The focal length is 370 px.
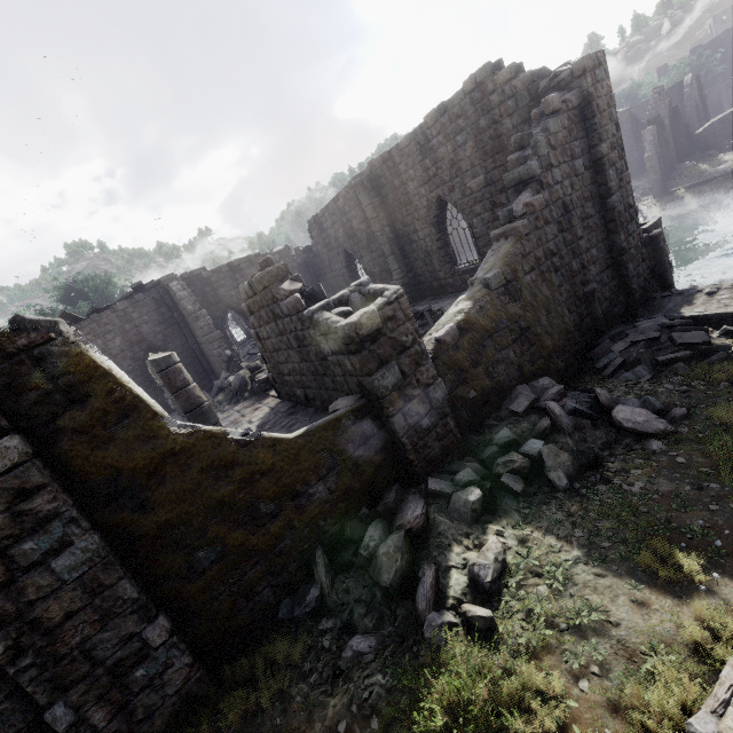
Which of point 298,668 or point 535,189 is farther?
point 535,189

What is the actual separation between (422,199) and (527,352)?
10145mm

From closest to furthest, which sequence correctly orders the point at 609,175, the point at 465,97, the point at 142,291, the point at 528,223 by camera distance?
1. the point at 528,223
2. the point at 609,175
3. the point at 465,97
4. the point at 142,291

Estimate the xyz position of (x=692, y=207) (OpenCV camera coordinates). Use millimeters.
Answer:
(25783, -12552, 29000)

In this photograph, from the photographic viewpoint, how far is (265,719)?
4.53 metres

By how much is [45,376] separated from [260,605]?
4.42 m

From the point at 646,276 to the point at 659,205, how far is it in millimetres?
28091

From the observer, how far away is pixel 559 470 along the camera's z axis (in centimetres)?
629

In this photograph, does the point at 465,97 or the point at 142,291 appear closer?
the point at 465,97

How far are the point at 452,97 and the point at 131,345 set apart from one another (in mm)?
20520

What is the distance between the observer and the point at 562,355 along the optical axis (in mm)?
9961

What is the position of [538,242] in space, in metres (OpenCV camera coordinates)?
(4.43, -3.19, 9.41)

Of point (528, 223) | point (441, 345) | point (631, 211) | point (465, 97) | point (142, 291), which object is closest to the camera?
point (441, 345)

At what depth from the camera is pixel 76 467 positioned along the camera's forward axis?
449 cm

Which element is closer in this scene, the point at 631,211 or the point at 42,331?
the point at 42,331

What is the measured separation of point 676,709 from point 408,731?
98.1 inches

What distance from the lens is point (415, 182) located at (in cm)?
1600

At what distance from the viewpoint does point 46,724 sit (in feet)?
14.4

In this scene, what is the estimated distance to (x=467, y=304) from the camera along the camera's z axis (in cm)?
835

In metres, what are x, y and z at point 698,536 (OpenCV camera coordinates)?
(4.17, 2.14, 4.61)

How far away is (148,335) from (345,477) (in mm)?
20316

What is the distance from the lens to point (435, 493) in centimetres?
639

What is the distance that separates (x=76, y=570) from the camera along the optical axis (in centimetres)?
426
